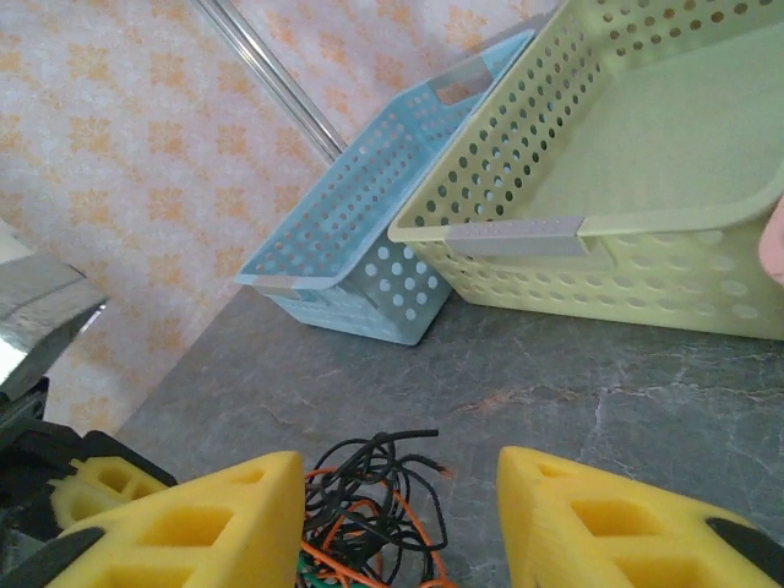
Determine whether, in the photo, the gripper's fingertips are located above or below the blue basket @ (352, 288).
below

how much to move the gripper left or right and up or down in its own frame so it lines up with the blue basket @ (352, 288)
left by 0.029 m, then down by 0.061 m

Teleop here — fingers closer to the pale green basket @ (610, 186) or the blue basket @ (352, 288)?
blue basket

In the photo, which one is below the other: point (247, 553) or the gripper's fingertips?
point (247, 553)

